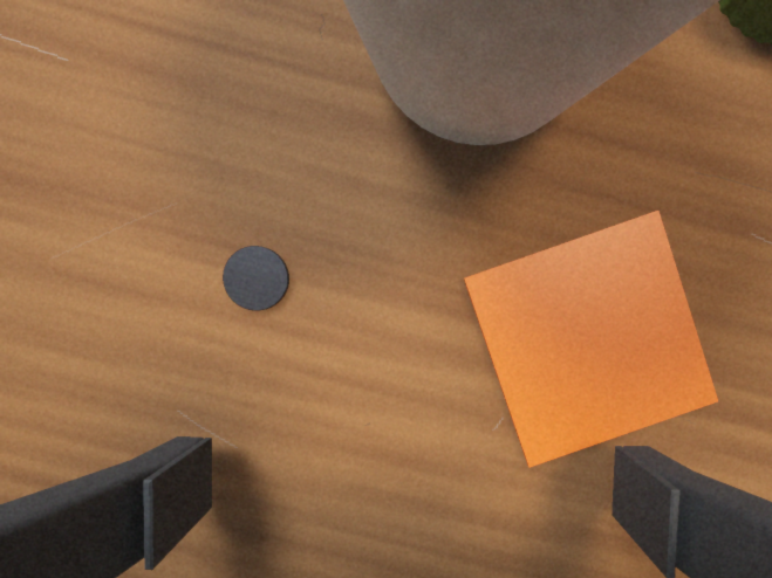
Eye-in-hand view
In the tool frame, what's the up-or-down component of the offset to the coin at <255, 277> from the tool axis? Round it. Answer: Up 5 cm.
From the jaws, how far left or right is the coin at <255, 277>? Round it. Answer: Left 4 cm.
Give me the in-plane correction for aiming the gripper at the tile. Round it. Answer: Right 5 cm, then up 4 cm.
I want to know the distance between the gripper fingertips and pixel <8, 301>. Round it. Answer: ~12 cm.
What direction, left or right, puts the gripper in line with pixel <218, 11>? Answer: Left.
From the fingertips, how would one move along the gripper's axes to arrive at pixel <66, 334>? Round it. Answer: Left 10 cm, then up 4 cm, then forward 1 cm.
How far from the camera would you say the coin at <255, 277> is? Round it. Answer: ~13 cm.
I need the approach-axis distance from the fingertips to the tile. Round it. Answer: ~1 cm.
